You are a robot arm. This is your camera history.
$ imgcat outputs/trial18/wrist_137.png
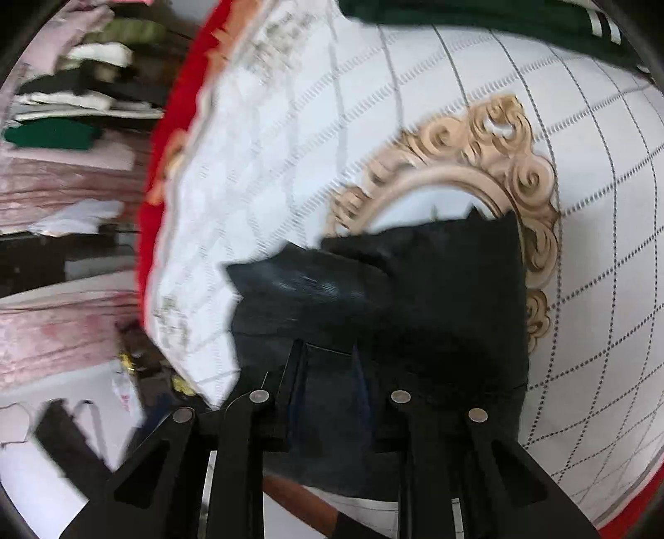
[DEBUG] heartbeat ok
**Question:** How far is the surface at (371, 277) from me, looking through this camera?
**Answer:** I'd say 16.0 cm.

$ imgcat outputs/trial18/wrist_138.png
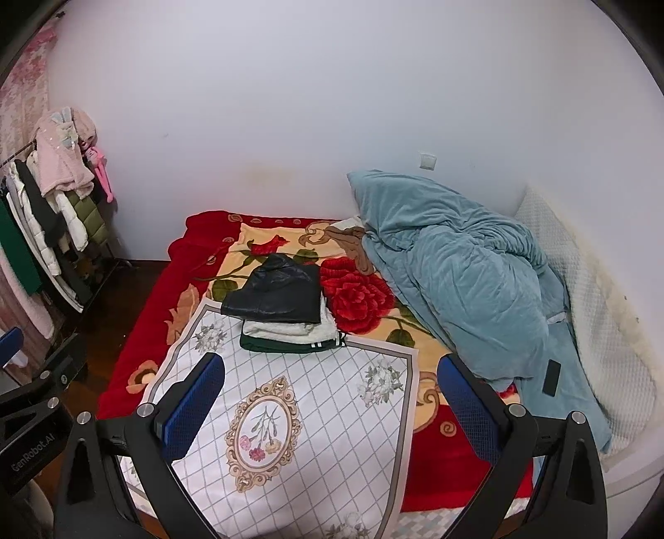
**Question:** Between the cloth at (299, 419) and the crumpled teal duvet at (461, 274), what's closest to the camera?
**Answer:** The cloth is closer.

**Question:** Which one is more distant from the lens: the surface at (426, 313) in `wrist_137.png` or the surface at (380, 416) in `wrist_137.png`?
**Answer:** the surface at (426, 313) in `wrist_137.png`

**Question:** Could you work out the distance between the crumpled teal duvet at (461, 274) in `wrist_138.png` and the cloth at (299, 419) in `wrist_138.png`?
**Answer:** Approximately 73.6 cm.

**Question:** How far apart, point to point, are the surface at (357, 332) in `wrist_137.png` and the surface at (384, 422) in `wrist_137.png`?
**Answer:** Looks like 10.0 cm.

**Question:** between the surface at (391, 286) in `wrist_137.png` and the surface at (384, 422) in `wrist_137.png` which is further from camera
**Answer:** My answer is the surface at (391, 286) in `wrist_137.png`.

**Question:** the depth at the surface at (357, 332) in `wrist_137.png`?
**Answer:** 16.4 cm, roughly.

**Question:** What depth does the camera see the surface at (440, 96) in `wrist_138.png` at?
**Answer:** Estimated at 95.0 cm.

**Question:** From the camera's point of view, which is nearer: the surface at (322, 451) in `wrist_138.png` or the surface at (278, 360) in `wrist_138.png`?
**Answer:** The nearer one is the surface at (322, 451) in `wrist_138.png`.

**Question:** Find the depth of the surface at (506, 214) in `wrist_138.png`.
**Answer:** 138.9 cm from the camera.

